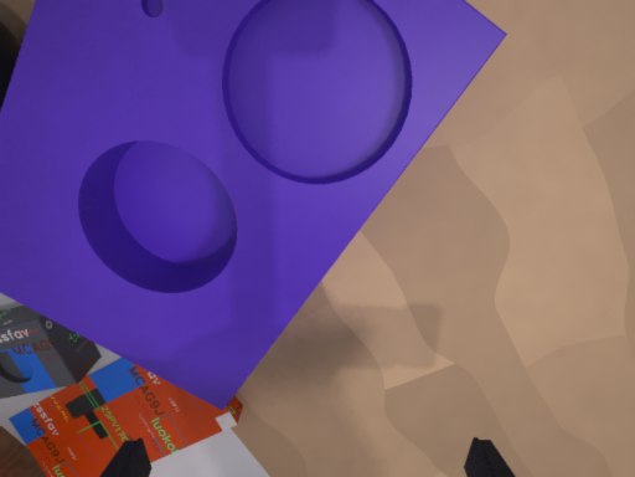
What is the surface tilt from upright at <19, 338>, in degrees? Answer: 90 degrees.
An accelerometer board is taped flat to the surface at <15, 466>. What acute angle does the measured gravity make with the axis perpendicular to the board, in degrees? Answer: 90 degrees.
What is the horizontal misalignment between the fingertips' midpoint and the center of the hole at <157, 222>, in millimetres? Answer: 83 mm.
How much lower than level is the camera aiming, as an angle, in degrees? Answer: 68 degrees.
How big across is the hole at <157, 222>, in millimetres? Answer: 52 mm.
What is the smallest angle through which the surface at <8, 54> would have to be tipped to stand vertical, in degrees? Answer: 0 degrees.
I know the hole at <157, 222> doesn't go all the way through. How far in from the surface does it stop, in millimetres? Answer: 22 mm.
